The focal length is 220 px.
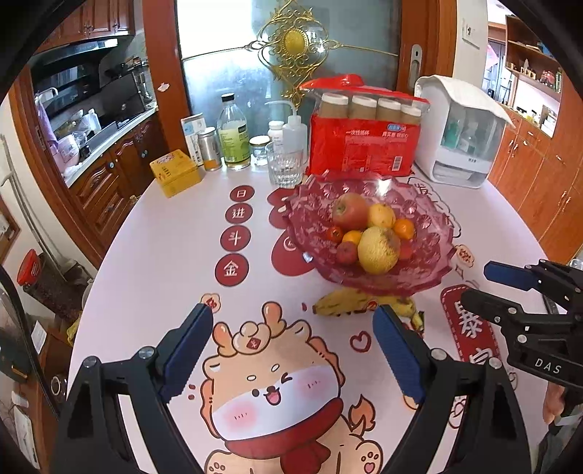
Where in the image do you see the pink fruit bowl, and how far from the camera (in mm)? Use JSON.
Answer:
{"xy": [430, 255], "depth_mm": 297}

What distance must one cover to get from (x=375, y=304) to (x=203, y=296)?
24.3 cm

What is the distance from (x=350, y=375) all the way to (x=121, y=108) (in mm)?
2089

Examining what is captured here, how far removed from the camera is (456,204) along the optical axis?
1.484 feet

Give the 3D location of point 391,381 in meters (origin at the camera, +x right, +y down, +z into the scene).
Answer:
(0.126, 0.166, 0.222)

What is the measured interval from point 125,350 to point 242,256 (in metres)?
0.250

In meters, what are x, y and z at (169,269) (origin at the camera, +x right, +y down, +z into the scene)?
(-0.207, 0.039, 0.343)

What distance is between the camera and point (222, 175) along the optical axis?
1.752ft

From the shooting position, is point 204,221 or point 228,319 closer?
point 228,319

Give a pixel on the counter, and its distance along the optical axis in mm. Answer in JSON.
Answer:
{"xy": [164, 255], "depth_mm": 365}

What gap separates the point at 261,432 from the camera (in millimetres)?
189

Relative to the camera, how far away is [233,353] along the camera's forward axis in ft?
0.839

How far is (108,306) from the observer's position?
29.0 cm

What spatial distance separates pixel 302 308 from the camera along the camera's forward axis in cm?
29.8

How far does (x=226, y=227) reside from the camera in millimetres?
406

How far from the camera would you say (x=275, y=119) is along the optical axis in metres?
0.539

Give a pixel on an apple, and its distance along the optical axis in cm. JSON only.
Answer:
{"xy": [351, 211], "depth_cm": 34.1}

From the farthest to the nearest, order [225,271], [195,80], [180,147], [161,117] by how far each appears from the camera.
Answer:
[180,147] → [161,117] → [195,80] → [225,271]

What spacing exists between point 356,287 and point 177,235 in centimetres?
33.9

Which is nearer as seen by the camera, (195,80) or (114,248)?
(114,248)
